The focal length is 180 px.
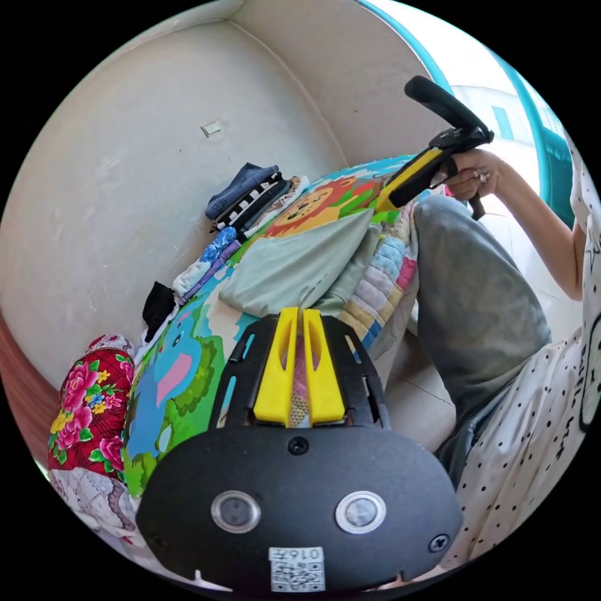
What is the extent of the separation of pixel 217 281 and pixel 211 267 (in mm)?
155

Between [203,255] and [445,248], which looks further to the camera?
[203,255]

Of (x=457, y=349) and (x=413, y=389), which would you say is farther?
(x=413, y=389)

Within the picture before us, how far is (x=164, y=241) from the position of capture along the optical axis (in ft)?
2.988

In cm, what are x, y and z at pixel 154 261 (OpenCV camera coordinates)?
(-97.5, -28.9, 90.8)

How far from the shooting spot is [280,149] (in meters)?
1.159

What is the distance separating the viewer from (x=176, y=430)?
0.253 metres

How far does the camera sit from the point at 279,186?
825 millimetres

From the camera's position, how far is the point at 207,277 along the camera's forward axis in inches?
31.05

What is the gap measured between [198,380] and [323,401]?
0.361 meters

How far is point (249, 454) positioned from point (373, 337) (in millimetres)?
282

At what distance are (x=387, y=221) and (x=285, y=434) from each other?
1.255ft

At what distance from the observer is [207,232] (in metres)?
1.074

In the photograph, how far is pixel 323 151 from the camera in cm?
141.4

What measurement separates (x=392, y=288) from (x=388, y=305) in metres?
0.033

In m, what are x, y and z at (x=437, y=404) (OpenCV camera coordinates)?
(0.568, 0.415, 0.536)

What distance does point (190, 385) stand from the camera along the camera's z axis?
0.320 metres

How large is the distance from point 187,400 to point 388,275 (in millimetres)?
476

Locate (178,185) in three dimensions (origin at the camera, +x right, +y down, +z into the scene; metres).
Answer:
(-0.815, -0.792, 0.832)

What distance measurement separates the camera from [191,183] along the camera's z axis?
0.878m

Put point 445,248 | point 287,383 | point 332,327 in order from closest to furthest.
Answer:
1. point 287,383
2. point 332,327
3. point 445,248

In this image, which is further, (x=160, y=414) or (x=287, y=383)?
(x=160, y=414)

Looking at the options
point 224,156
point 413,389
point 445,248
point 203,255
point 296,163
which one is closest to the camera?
point 445,248
